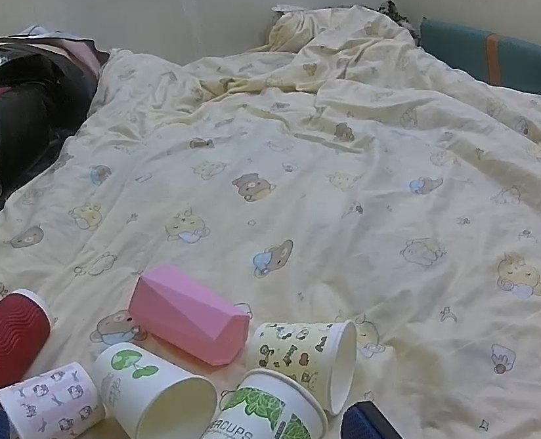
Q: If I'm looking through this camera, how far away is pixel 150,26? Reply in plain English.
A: Seen from the camera, pixel 150,26 lies at a depth of 146.2 centimetres.
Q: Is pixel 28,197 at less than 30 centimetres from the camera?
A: no
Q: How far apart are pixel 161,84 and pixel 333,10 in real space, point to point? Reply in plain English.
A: Taking depth into account, pixel 161,84 and pixel 333,10 are 70.8 centimetres apart.
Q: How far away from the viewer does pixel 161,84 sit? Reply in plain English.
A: Seen from the camera, pixel 161,84 lies at a depth of 111.6 centimetres.
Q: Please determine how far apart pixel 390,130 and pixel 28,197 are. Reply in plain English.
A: From pixel 390,130 to pixel 28,197 it is 64.2 centimetres.
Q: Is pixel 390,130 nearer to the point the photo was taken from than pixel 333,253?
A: no
